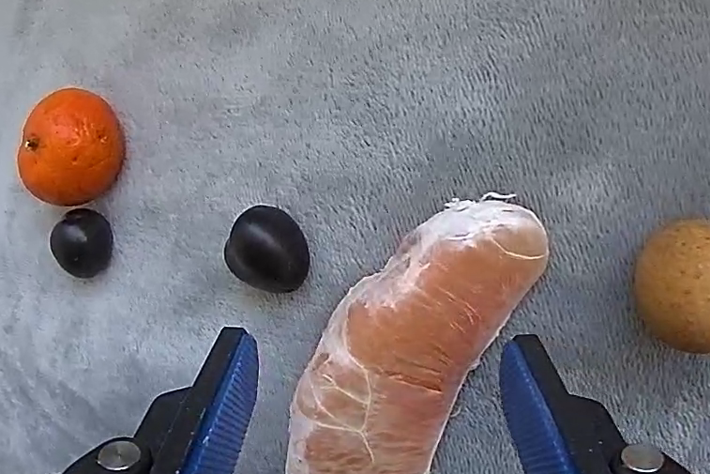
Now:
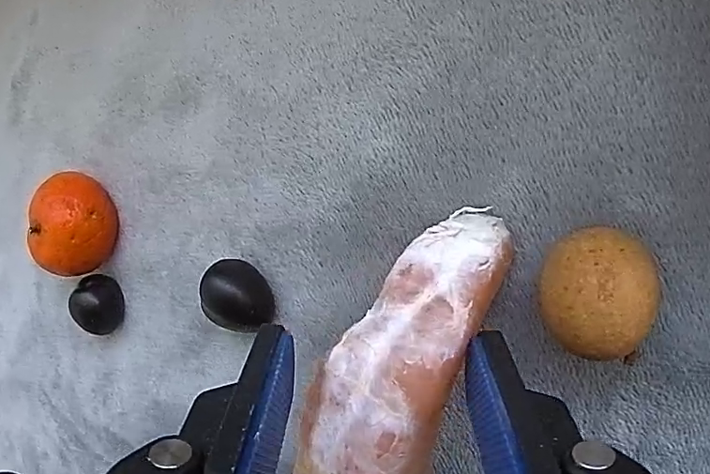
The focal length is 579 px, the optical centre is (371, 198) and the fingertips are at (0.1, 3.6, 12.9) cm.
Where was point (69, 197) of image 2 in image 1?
[79, 114]
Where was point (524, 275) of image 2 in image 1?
[605, 263]
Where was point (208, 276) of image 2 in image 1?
[242, 221]
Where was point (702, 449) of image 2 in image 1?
out of view
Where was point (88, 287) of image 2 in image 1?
[76, 221]
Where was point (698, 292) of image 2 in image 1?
out of view
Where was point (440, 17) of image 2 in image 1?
out of view
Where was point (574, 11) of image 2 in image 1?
[690, 9]
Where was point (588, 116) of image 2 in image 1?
[692, 111]
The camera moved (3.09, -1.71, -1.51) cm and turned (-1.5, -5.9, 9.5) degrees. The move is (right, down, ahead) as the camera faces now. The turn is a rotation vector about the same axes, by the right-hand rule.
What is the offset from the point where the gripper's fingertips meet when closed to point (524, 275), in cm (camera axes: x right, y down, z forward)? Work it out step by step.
Same point in image 1: (605, 263)
Lens distortion: large, but it mostly cancels out here
Without the rotation = (605, 263) rotated by (1.5, 5.9, -9.5) degrees = (684, 204)
Parallax in x = 684 - 524 = 160 px
Pixels from centre = 684 - 371 = 313 px
Depth = (focal length * move right - pixels from centre * move ahead) / parallax = (579 * 3.09 - 313 * (-1.51)) / 160 = (1789.11 - (-472.63)) / 160 = 2261.74 / 160 = 14.1 cm
Right of the camera: about 3.9 cm
Down from the camera: about 1.9 cm
From the fingertips = (right, down, depth) - fingertips = (3.9, 1.9, 14.1) - (0.1, 3.6, 12.9) = (3.8, -1.7, 1.2) cm
If I closed now, would that point be between the fingertips? no
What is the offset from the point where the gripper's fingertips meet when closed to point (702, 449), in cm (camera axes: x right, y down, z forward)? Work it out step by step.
Same point in image 1: out of view, so can't triangulate
Depth by eye: about 11.2 cm
Right of the camera: about 7.9 cm
Down from the camera: about 6.0 cm
From the fingertips = (right, down, depth) - fingertips = (7.9, 6.0, 11.2) - (0.1, 3.6, 12.9) = (7.8, 2.4, -1.7) cm
If I closed now, would that point be between the fingertips? no
